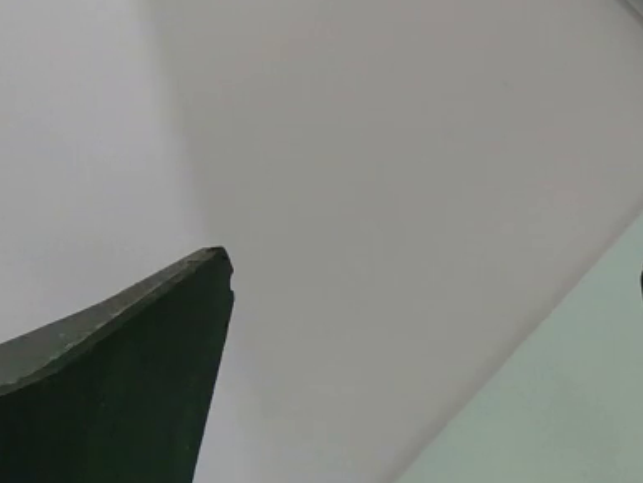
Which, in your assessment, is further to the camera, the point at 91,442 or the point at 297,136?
the point at 297,136

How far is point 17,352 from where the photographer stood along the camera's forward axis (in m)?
0.10

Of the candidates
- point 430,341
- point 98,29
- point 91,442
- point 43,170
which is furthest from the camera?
point 430,341

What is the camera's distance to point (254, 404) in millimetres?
819

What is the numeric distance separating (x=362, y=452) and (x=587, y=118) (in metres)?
0.46

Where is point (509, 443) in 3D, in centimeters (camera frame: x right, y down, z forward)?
(18.9, 20.2, 71.0)

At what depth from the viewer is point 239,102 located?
699 mm

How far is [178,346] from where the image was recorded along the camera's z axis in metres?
0.12

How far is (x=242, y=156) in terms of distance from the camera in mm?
719

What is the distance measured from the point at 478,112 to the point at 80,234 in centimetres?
41.1

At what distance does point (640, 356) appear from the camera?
0.62 metres

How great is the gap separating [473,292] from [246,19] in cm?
36.9

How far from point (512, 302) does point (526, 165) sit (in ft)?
0.52

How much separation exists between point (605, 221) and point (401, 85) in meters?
0.27

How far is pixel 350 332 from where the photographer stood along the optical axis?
2.592ft

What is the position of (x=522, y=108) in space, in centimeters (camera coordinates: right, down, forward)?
(20.6, -13.6, 70.3)

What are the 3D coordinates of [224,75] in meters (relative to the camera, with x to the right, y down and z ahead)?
(-0.090, -0.158, 0.690)

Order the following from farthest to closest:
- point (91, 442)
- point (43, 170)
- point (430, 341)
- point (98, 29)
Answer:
point (430, 341), point (43, 170), point (98, 29), point (91, 442)

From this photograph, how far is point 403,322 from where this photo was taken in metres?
0.79

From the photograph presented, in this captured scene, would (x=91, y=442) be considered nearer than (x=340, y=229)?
Yes

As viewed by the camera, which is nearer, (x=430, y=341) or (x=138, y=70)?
(x=138, y=70)

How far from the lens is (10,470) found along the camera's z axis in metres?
0.08
